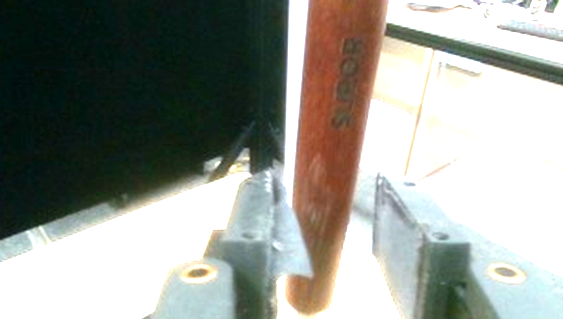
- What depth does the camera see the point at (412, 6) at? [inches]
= 64.4
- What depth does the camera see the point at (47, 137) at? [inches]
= 29.3
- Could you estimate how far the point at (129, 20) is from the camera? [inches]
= 30.0
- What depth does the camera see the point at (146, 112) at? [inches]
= 33.6
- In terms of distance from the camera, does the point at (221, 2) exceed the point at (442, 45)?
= No.
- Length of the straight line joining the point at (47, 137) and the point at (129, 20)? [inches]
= 10.1
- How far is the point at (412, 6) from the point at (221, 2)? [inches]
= 40.5
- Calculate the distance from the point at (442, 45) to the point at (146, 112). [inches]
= 29.2
